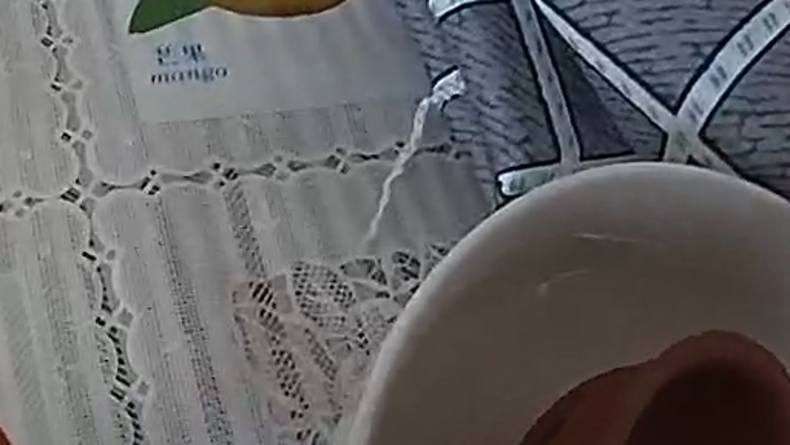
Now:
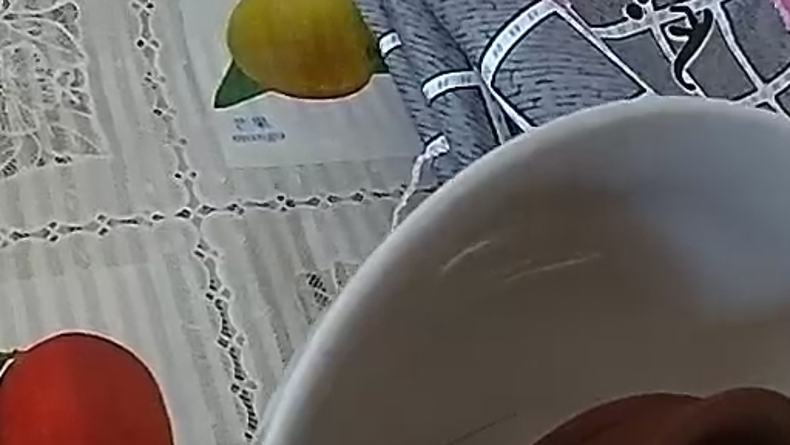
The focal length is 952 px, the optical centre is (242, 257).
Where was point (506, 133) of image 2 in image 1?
[556, 67]
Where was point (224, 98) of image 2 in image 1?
[144, 19]
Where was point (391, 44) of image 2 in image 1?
out of view
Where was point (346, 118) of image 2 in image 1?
[320, 43]
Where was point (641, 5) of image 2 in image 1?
out of view
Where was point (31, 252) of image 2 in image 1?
out of view
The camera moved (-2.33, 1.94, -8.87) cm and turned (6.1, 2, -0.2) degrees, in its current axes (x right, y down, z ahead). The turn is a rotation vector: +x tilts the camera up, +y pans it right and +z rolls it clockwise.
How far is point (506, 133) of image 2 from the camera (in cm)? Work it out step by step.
Match in image 1: (556, 67)
Lens distortion: too large to triangulate
Depth: about 28.3 cm
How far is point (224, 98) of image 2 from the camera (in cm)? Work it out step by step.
Match in image 1: (144, 19)
Lens distortion: small
With the camera's turn undone = (144, 19) rotated by (-6.1, -2, 0.2) degrees = (113, 123)
Parallax in x = 113 - 224 = -111 px
Pixels from centre = 113 - 242 = -129 px
Depth = (focal length * move right - pixels from centre * move ahead) / parallax = (952 * (-2.33) - (-129) * (-8.87)) / (-111) = (-2218.16 - 1144.23) / (-111) = -3362.39 / (-111) = 30.3 cm
